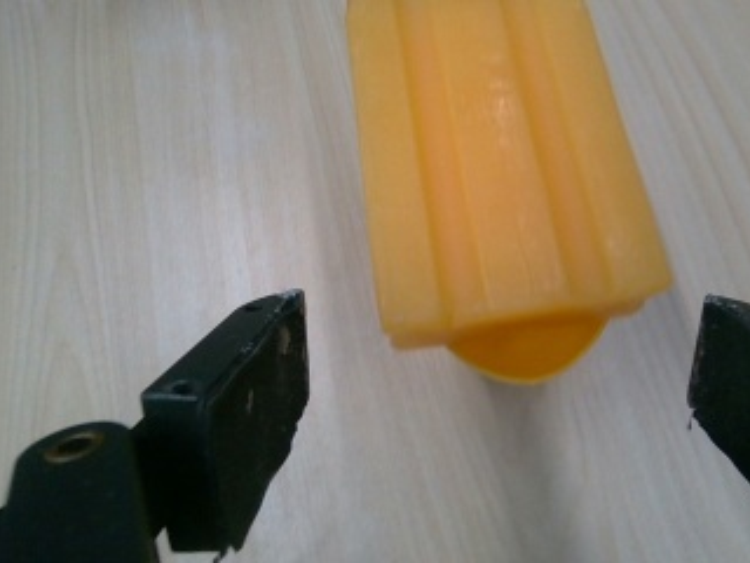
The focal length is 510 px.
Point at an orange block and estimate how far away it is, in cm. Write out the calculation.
Position in the image: (516, 252)
Endpoints: (365, 200), (635, 168)
Size in pixels = √((635 − 365)² + (200 − 168)²) = 272 px
Actual size ≈ 7.0 cm
Depth = focal length × actual size ÷ size in pixels = 510 × 7.0 ÷ 272 = 13.1 cm
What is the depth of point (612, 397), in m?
0.20
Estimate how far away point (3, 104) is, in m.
0.25
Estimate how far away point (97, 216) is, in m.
0.23
